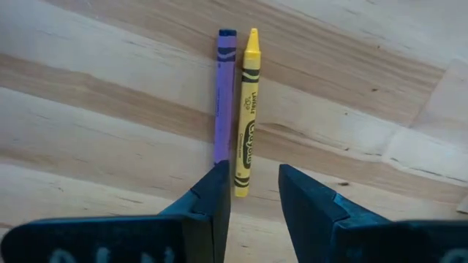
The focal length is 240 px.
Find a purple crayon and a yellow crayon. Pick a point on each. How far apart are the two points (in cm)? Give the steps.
Purple crayon: pixel (227, 37), depth ≈ 11.0 cm
Yellow crayon: pixel (251, 66), depth ≈ 11.4 cm
Gap across the image ≈ 1.7 cm
Depth gap = 11.4 - 11.0 = 0.4 cm
Total distance = √(gap across the image² + depth gap²) = √(1.7² + 0.4²) = 1.7 cm
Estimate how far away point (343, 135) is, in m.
0.141
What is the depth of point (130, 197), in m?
0.144
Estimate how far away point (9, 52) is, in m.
0.108
